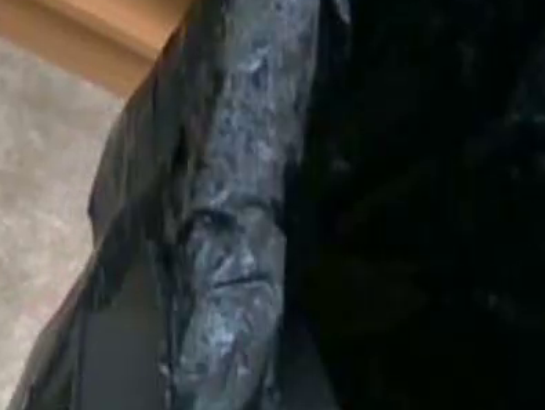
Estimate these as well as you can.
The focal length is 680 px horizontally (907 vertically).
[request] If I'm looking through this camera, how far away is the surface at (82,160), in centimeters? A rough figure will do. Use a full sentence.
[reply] The surface at (82,160) appears at a camera distance of 69 centimeters.
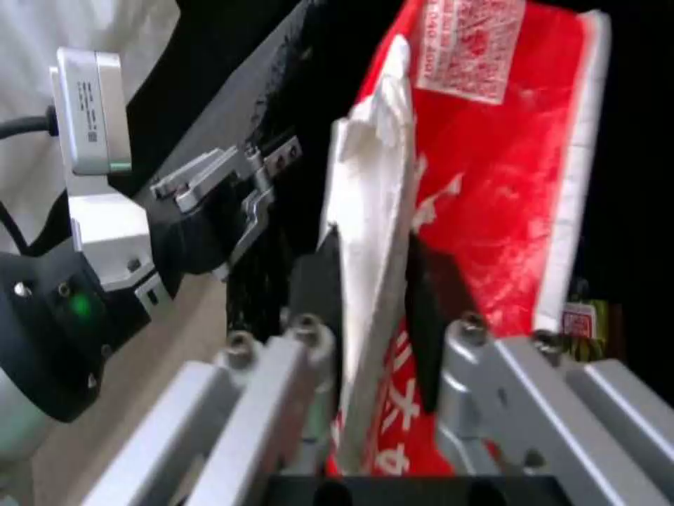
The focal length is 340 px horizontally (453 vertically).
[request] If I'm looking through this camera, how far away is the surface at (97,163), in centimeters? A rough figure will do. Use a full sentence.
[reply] The surface at (97,163) appears at a camera distance of 18 centimeters.
